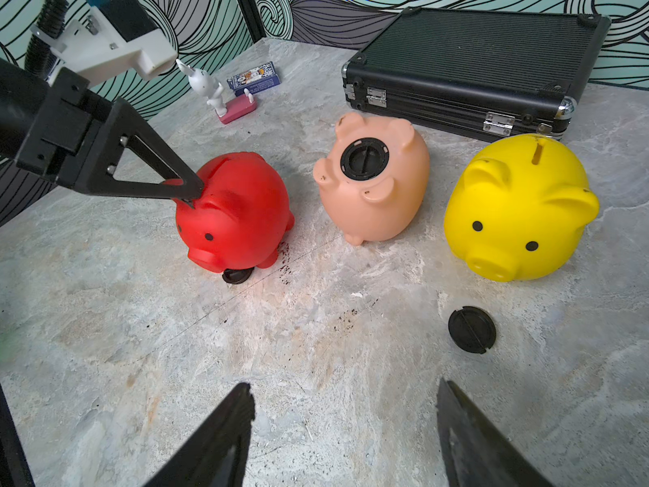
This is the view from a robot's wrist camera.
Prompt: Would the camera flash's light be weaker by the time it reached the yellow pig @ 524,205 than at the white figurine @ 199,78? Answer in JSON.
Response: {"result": "no"}

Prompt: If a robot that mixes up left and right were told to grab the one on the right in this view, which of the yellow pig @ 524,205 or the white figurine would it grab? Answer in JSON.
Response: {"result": "the white figurine"}

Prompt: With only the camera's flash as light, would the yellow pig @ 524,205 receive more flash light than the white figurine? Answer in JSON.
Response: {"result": "yes"}

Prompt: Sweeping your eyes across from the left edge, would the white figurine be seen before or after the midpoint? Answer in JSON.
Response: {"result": "before"}

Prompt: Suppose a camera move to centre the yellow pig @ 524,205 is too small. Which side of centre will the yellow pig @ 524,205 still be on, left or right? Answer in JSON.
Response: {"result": "right"}

